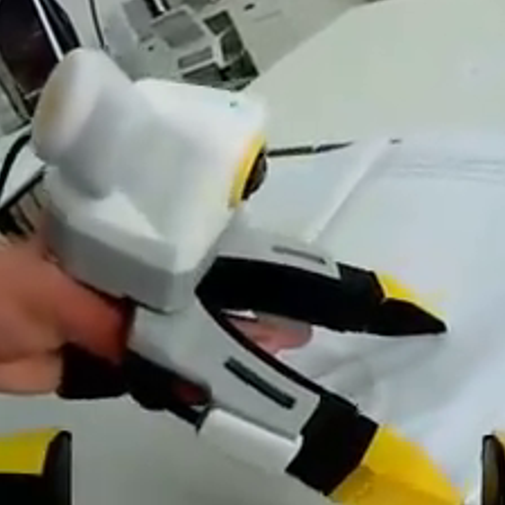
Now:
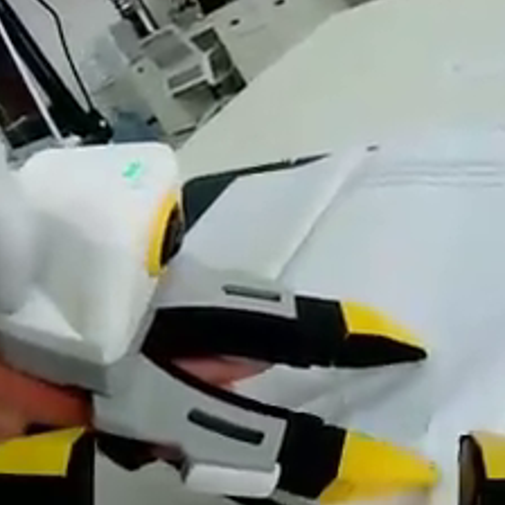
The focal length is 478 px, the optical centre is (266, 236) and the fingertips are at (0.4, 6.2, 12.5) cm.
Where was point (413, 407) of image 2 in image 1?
[436, 378]
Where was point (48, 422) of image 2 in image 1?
[82, 344]
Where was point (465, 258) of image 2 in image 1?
[483, 249]
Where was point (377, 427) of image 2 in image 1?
[403, 398]
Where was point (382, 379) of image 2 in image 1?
[408, 350]
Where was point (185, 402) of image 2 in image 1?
[225, 348]
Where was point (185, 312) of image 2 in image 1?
[238, 263]
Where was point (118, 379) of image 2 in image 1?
[179, 296]
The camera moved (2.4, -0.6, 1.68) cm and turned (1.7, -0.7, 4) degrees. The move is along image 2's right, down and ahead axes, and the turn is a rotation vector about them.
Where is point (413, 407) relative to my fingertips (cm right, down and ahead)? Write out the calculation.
In image 1: (436, 378)
Lens distortion: too large to triangulate
Estimated depth ~ 19.5 cm
Right of the camera ~ 6.5 cm
Down from the camera ~ 7.6 cm
From the fingertips = (right, down, depth) - fingertips = (6.5, 7.6, 19.5) - (0.4, 6.2, 12.5) = (6.1, 1.4, 7.0) cm
Would closing now pinch that exact spot? no
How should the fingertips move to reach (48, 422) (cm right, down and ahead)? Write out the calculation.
In image 1: (82, 344)
Lens distortion: too large to triangulate
Estimated depth ~ 15.5 cm
Right of the camera ~ -8.1 cm
Down from the camera ~ 6.9 cm
From the fingertips = (right, down, depth) - fingertips = (-8.1, 6.9, 15.5) - (0.4, 6.2, 12.5) = (-8.5, 0.7, 3.0) cm
Would closing now pinch that exact spot? no
